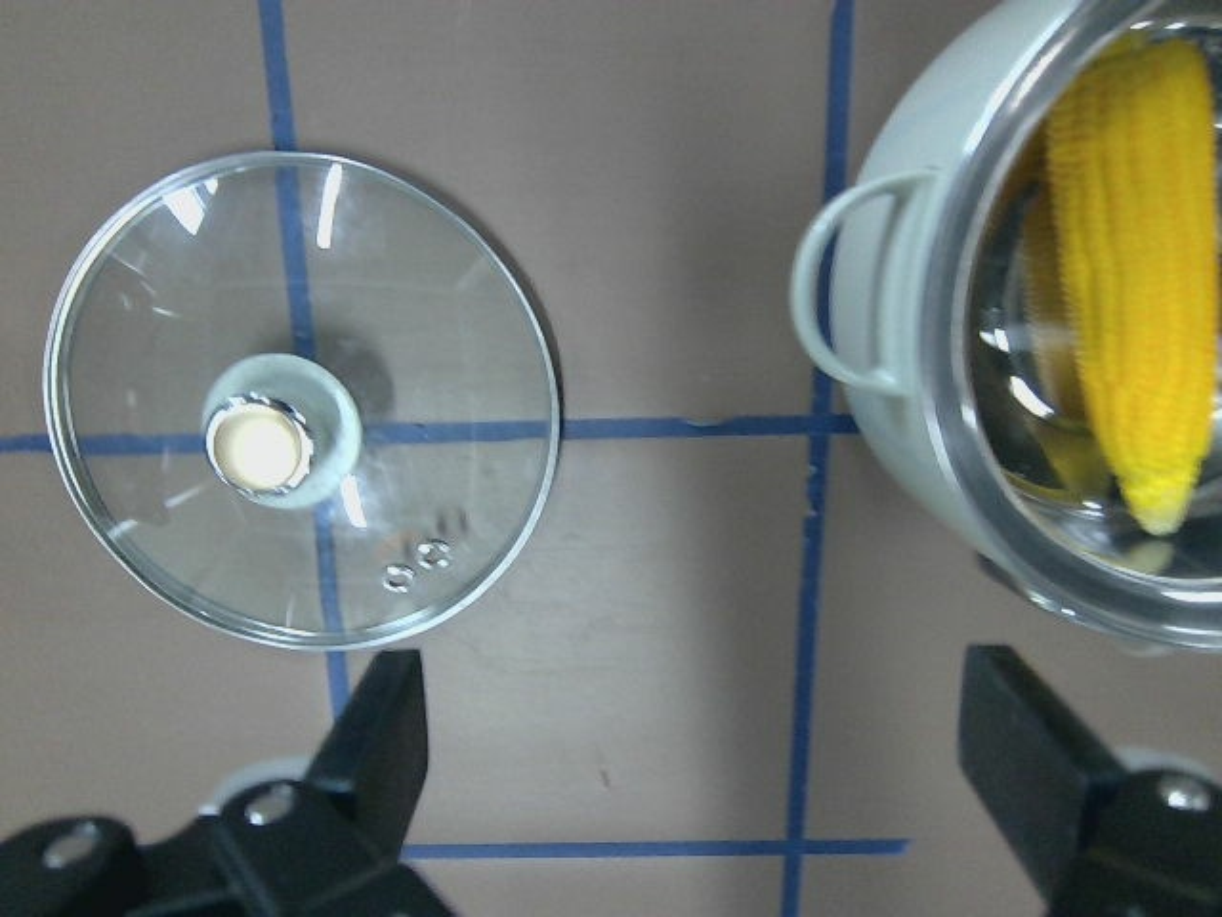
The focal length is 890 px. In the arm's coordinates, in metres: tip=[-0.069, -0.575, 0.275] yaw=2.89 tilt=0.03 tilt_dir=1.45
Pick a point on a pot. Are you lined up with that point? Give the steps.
Pot: pixel (930, 352)
Spot straight below the gripper: (662, 407)
Gap right in the image ~ 0.080 m
Gap up in the image ~ 0.040 m
Image right, in the arm's axes = (cos(yaw), sin(yaw)) = (cos(2.89), sin(2.89)) = (-0.969, 0.249)
Image up, in the arm's axes = (-sin(yaw), cos(yaw)) = (-0.249, -0.969)
Move = gap right * image right + gap up * image up = 0.080 * (-0.969, 0.249) + 0.040 * (-0.249, -0.969) = (-0.087, -0.019) m
New position = tip + move = (-0.069, -0.575) + (-0.087, -0.019) = (-0.156, -0.594) m
Distance to move = sqrt((-0.087)**2 + (-0.019)**2) = 0.089 m
Lined up (within 0.02 m)? 0.089 >= 0.02, so no
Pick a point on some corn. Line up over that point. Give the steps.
Corn: pixel (1131, 128)
Spot straight below the gripper: (662, 407)
Gap right in the image ~ 0.154 m
Gap up in the image ~ 0.109 m
Image right, in the arm's axes = (cos(yaw), sin(yaw)) = (cos(2.89), sin(2.89)) = (-0.969, 0.249)
Image up, in the arm's axes = (-sin(yaw), cos(yaw)) = (-0.249, -0.969)
Move = gap right * image right + gap up * image up = 0.154 * (-0.969, 0.249) + 0.109 * (-0.249, -0.969) = (-0.176, -0.067) m
New position = tip + move = (-0.069, -0.575) + (-0.176, -0.067) = (-0.245, -0.642) m
Distance to move = sqrt((-0.176)**2 + (-0.067)**2) = 0.188 m
Lined up to begin with (within 0.02 m)? 0.188 >= 0.02, so no
